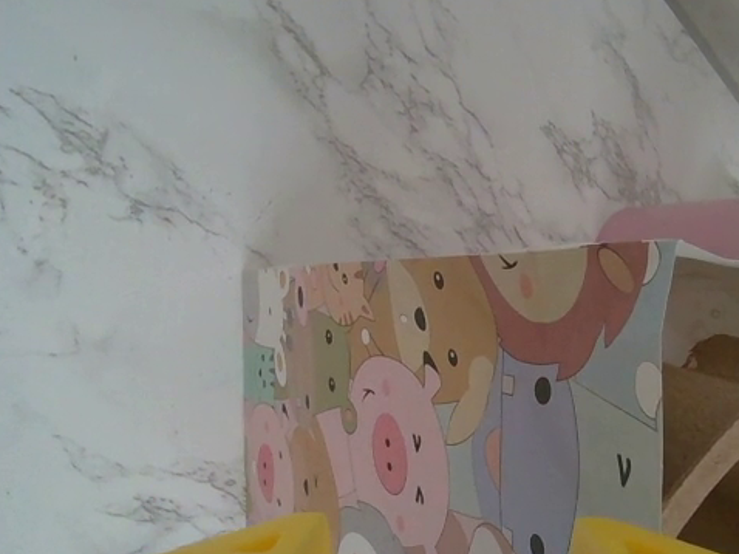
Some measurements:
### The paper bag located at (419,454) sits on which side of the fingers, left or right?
left

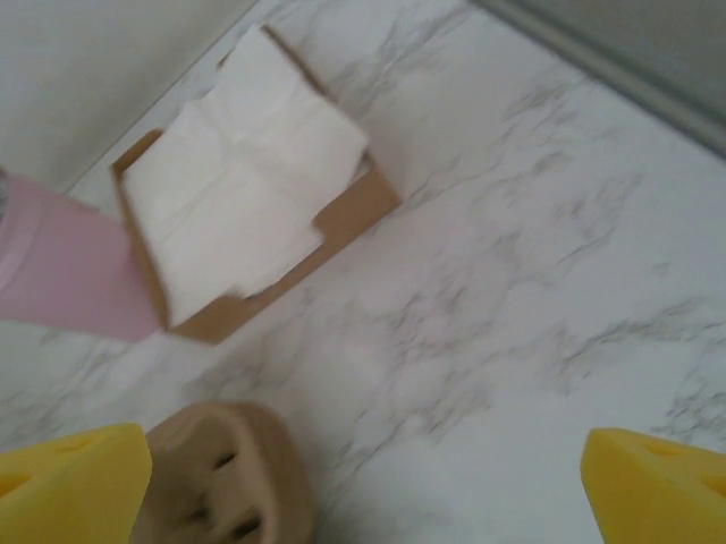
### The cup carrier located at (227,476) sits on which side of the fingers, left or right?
left

